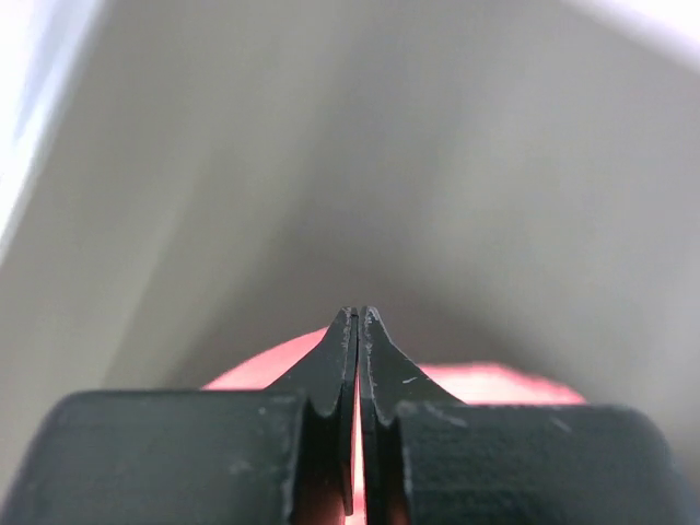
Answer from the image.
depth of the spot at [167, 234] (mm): 327
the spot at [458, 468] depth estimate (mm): 30
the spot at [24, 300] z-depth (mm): 321
